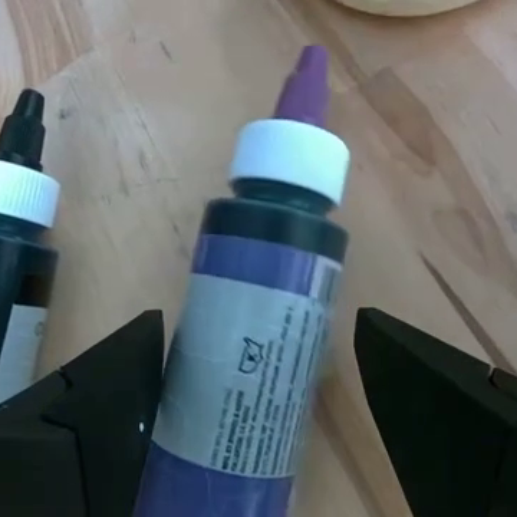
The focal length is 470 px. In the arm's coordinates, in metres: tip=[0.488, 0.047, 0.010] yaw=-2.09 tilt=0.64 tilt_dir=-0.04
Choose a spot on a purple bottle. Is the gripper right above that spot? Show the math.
Purple bottle: pixel (250, 338)
Spot straight below the gripper: (270, 335)
Error right in the image ≈ 0.000 m
Error up in the image ≈ -0.001 m
Image right, in the arm's axes = (cos(yaw), sin(yaw)) = (cos(-2.09), sin(-2.09)) = (-0.496, -0.868)
Image up, in the arm's axes = (-sin(yaw), cos(yaw)) = (0.868, -0.496)
Move = error right × image right + error up × image up = 0.000 × (-0.496, -0.868) + (-0.001) × (0.868, -0.496) = (-0.001, 0.000) m
New position = tip + move = (0.488, 0.047) + (-0.001, 0.000) = (0.487, 0.047) m
Distance to move = √((-0.001)² + 0.000²) = 0.001 m
Lined up (within 0.02 m)? 0.001 < 0.02, so yes
